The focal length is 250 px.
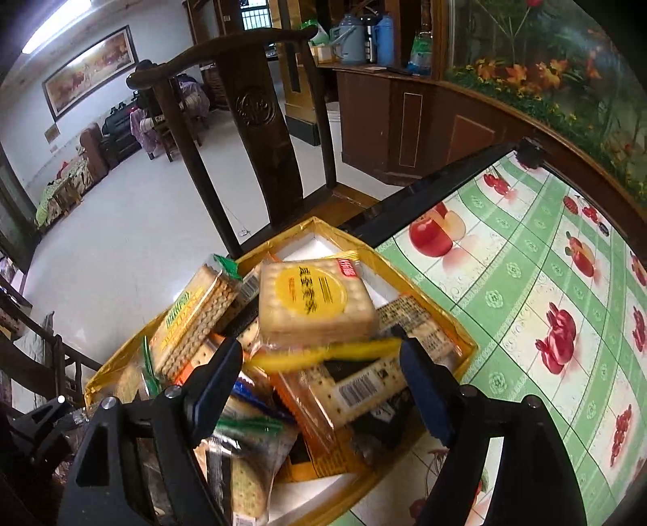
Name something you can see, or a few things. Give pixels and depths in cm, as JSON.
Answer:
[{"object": "gold snack box", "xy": [465, 344], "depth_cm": 15.2}, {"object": "fruit-print tablecloth", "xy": [526, 291], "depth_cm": 20.9}]

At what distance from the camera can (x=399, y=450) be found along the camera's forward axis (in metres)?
0.118

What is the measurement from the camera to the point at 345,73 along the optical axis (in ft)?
3.623

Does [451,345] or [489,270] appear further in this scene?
[489,270]

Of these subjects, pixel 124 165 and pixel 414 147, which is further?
pixel 124 165

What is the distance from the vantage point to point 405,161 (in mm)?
1345

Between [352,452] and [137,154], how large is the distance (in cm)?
425.2

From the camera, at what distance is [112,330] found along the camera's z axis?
106.1 cm

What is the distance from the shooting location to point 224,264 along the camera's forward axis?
16.8 cm

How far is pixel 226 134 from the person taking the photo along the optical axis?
2.390m

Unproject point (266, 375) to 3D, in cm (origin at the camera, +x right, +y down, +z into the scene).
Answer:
(-3.2, 6.1, 13.7)

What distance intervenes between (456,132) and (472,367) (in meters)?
1.296

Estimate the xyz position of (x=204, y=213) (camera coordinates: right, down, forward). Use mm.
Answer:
(-799, -411, 1548)

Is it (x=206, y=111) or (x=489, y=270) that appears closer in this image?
(x=489, y=270)

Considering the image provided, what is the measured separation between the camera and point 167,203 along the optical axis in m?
1.702

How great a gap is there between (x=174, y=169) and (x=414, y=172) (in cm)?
219.8

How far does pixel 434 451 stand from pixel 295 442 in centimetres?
11.1

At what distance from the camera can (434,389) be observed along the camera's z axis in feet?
0.236
